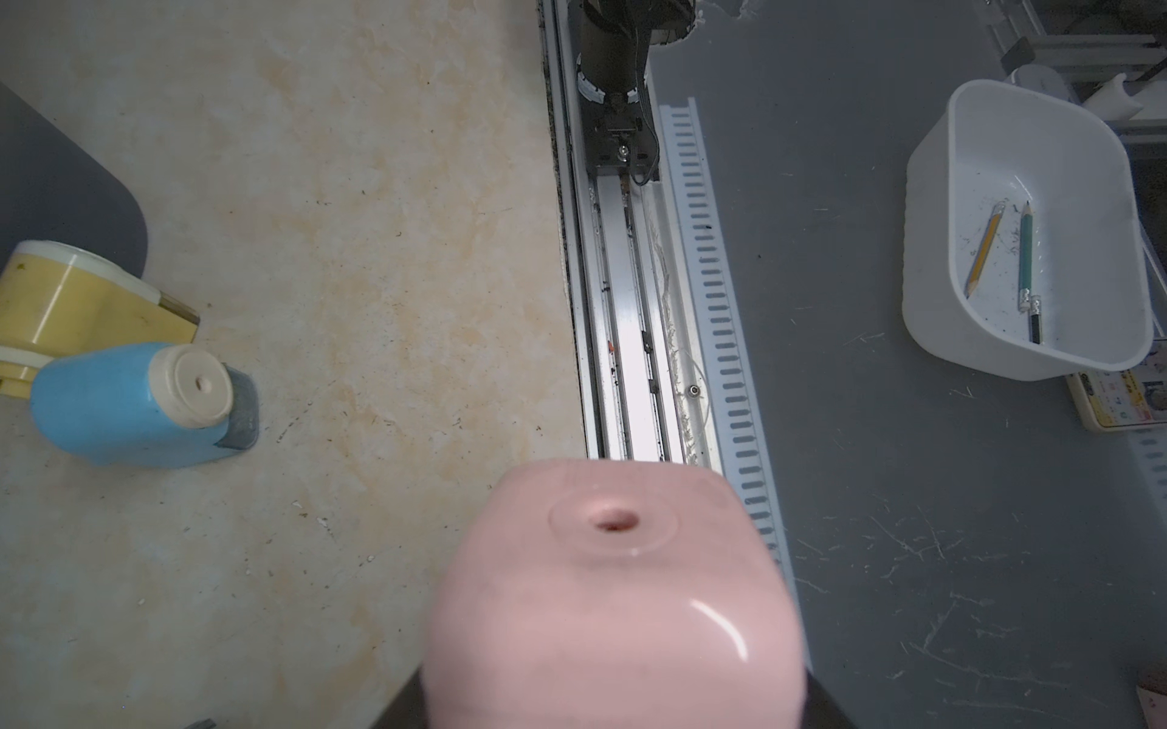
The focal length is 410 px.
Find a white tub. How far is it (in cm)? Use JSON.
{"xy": [1015, 145], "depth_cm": 43.4}
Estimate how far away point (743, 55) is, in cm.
52.3
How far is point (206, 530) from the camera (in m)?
0.344
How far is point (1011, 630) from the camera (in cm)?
33.8
